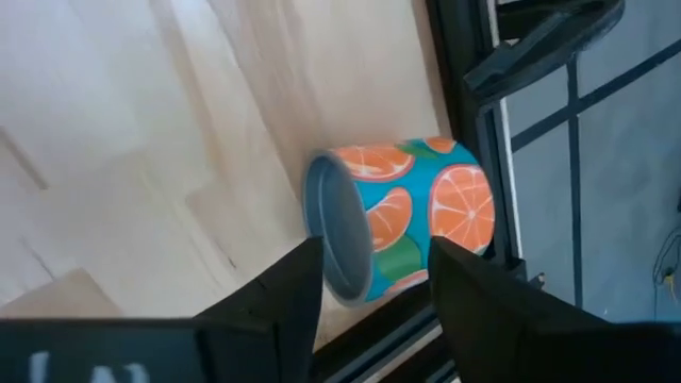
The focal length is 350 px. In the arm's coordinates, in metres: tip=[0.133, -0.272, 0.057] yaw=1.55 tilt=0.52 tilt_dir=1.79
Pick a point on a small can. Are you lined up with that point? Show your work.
Small can: at (394, 195)
Spot straight below the gripper: (379, 251)
Error right in the picture ≈ 0.005 m
Error up in the picture ≈ 0.017 m
Picture right, in the arm's axes = (cos(yaw), sin(yaw)) = (cos(1.55), sin(1.55)) = (0.021, 1.000)
Picture up, in the arm's axes = (-sin(yaw), cos(yaw)) = (-1.000, 0.021)
Move = error right × picture right + error up × picture up = 0.005 × (0.021, 1.000) + 0.017 × (-1.000, 0.021) = (-0.017, 0.005) m
Target = tip + move = (0.133, -0.272) + (-0.017, 0.005) = (0.116, -0.267) m
Distance to move = √((-0.017)² + 0.005²) = 0.018 m
Lined up (within 0.02 m)? 0.018 < 0.02, so yes
